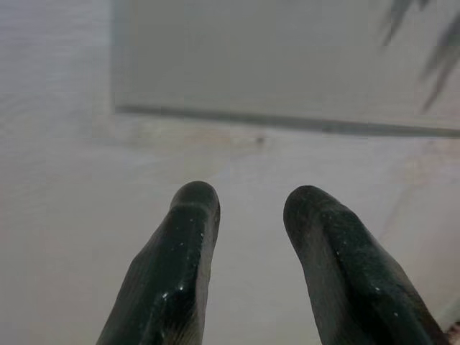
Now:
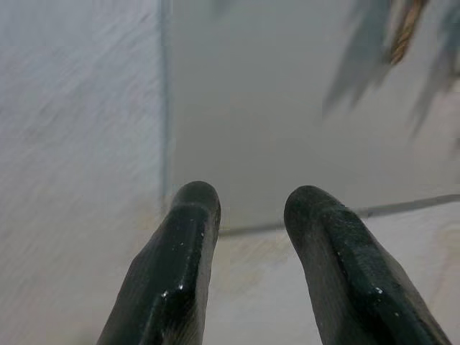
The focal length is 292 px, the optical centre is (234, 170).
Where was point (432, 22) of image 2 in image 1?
out of view
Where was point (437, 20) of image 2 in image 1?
out of view
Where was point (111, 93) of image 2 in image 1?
out of view
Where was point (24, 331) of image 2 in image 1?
[54, 178]
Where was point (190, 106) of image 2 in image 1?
out of view
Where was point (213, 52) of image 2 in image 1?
out of view
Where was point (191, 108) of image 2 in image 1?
out of view
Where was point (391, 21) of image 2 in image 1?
out of view
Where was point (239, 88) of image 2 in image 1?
out of view
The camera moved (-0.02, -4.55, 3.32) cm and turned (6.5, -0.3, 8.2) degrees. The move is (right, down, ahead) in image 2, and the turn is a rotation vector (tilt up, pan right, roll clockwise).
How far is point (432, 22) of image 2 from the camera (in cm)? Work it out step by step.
Same point in image 1: out of view, so can't triangulate
Depth ≈ 16.7 cm
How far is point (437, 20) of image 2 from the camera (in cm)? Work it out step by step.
Same point in image 1: out of view, so can't triangulate
Depth ≈ 16.8 cm
